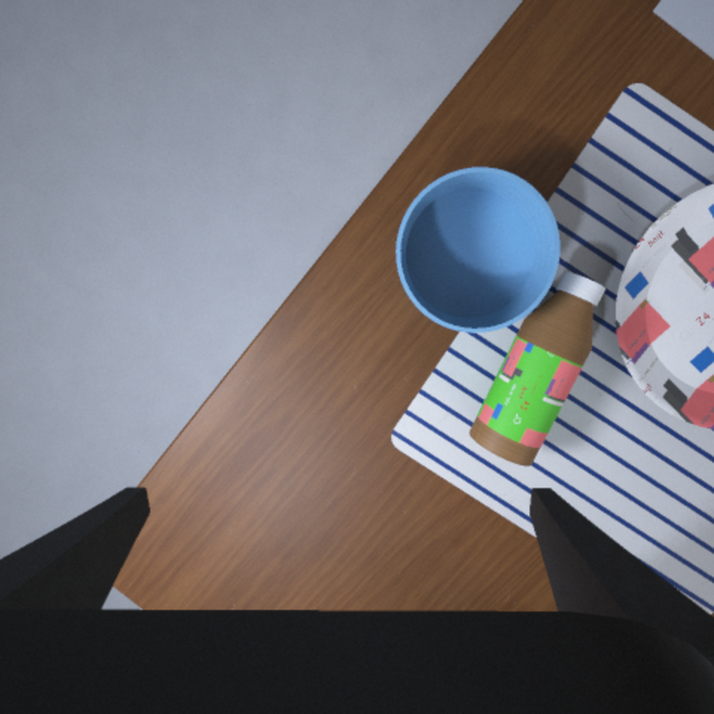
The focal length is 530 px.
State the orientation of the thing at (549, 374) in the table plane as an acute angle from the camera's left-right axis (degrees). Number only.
67
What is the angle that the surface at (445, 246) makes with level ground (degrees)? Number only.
0
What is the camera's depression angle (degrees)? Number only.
78
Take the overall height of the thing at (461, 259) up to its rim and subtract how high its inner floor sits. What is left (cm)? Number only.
5.5
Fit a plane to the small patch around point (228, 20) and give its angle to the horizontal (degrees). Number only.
0
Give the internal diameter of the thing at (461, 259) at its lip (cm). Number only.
9.8
